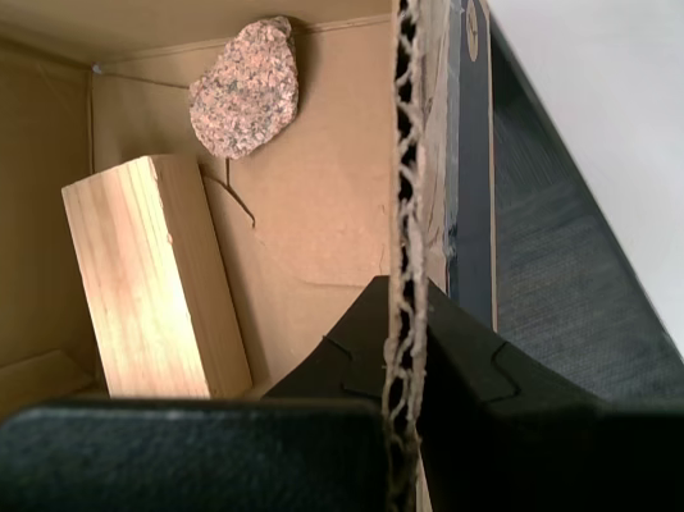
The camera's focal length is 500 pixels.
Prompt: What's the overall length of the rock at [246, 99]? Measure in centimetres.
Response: 6.2

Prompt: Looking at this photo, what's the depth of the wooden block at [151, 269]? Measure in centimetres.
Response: 22.8

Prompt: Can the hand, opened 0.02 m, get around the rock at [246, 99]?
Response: no

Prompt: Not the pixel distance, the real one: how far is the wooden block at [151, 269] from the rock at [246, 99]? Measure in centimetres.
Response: 9.0

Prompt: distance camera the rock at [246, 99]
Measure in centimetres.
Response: 23.0

